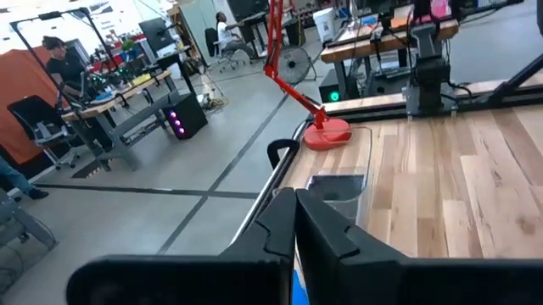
Q1. depth from camera for the surface at x=352, y=82
Report lengths in meters. Number only.
A1. 2.31

Q2. How far back from the lens is the surface at x=167, y=241 in meters? Number only.
A2. 2.06

Q3. The surface at x=73, y=120: how much farther than the surface at x=103, y=253 in meters? Number only.
A3. 1.29

